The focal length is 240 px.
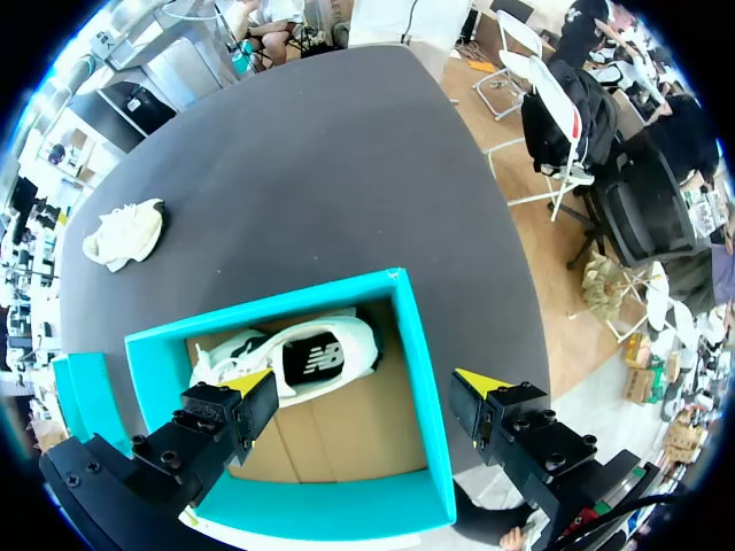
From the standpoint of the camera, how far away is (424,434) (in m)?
0.266

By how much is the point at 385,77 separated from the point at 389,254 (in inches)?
16.79

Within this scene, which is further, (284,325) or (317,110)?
(317,110)

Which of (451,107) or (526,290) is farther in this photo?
(451,107)

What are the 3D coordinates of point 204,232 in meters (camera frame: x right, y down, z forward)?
(-0.289, -0.089, 0.364)

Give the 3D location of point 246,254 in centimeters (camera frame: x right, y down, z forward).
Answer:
(-19.0, -4.3, 35.4)

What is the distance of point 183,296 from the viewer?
34.9 cm

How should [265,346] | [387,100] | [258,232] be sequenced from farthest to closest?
[387,100] → [258,232] → [265,346]

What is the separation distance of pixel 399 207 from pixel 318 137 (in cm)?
20.4

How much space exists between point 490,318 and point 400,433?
216 mm

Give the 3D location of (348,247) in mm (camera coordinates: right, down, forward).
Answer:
(-24, -49, 348)

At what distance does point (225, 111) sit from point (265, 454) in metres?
0.729

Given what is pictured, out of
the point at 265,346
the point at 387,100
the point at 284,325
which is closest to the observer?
the point at 265,346

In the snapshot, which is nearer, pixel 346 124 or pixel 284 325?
pixel 284 325

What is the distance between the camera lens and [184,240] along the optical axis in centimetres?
36.5

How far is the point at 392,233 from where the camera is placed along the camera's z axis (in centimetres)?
34.9

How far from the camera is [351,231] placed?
13.83 inches

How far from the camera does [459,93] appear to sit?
124.8cm

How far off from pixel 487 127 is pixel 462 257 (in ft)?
4.734

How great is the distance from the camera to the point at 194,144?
40.2cm

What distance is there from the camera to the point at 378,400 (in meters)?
0.311

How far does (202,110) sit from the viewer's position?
42.2 cm

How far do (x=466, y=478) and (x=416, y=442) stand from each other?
13.4 centimetres
